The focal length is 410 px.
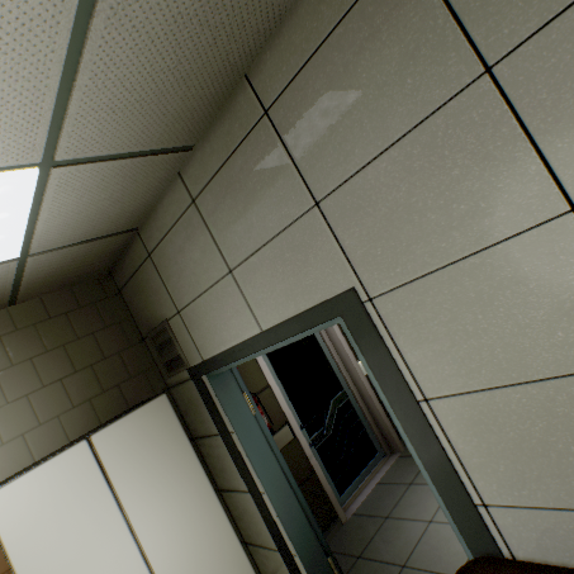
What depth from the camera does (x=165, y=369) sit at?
3.48m

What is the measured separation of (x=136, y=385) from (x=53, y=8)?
3053 mm

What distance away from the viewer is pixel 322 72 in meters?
1.58

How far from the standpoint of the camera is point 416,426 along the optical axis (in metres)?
1.85

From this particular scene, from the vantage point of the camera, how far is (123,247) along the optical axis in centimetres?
322

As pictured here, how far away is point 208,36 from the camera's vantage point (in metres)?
1.49

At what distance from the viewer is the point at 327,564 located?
312cm

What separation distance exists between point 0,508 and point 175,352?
1402 millimetres

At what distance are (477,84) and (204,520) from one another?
307 cm

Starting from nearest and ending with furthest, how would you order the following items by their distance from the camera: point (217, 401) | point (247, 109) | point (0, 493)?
point (247, 109), point (0, 493), point (217, 401)

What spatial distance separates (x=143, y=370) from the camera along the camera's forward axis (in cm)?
365

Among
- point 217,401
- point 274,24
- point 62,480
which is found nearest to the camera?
point 274,24

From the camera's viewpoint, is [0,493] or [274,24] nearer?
[274,24]

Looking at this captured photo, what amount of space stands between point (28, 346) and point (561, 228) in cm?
353

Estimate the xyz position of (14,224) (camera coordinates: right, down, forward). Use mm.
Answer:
(-1412, -323, 2044)

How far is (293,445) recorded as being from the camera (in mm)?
4295

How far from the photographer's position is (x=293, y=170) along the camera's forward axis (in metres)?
1.85

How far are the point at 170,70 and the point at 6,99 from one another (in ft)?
1.92

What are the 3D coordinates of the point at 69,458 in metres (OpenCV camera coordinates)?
(-1.39, 1.08, 2.57)

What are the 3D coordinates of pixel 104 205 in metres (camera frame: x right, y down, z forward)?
(-1.09, -0.48, 2.36)

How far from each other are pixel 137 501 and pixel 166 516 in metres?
0.23

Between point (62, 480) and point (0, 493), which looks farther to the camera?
point (62, 480)
